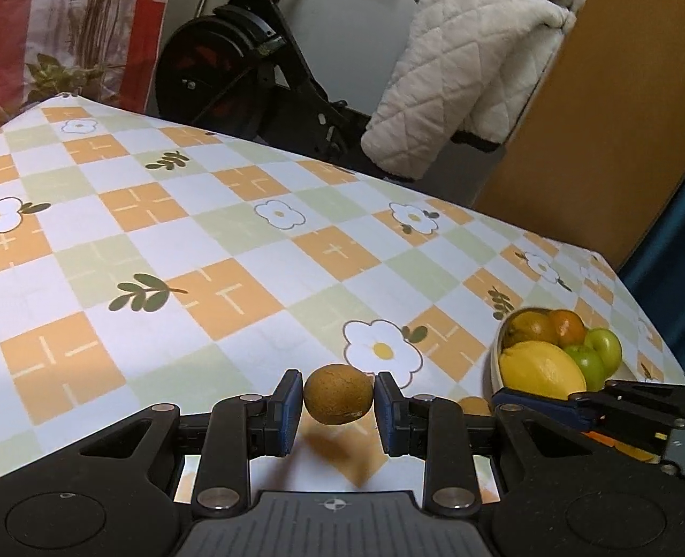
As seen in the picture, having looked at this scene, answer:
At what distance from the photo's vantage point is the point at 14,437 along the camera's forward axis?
0.404ft

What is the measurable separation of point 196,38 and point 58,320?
1.160m

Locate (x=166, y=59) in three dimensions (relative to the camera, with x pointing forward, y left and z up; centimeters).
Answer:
(107.9, 57.2, 71.8)

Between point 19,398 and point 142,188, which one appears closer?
point 19,398

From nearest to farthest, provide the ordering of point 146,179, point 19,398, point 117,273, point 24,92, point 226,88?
point 19,398 → point 117,273 → point 146,179 → point 24,92 → point 226,88

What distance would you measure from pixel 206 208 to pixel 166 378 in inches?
6.20

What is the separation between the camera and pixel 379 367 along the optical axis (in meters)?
0.241

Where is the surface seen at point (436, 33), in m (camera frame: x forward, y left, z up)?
(0.693, -0.194, 0.499)

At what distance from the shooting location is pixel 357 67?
1187 mm

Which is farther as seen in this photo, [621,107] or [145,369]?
[621,107]

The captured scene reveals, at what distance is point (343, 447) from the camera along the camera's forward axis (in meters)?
0.191

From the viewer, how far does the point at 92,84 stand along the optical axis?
70.7 cm

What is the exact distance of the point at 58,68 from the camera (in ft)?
1.946

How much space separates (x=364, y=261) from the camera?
1.052ft

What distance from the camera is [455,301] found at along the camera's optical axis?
0.324 metres

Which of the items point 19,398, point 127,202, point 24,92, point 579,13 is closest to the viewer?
point 19,398

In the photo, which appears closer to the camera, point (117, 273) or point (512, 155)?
point (117, 273)

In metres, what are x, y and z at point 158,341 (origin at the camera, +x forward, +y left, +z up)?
(0.197, 0.098, -0.033)

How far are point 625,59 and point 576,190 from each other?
25.6 centimetres

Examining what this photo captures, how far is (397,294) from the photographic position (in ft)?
0.993

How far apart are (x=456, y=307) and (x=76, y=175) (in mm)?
333

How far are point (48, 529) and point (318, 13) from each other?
1.432 meters

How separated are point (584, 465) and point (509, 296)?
32.8cm
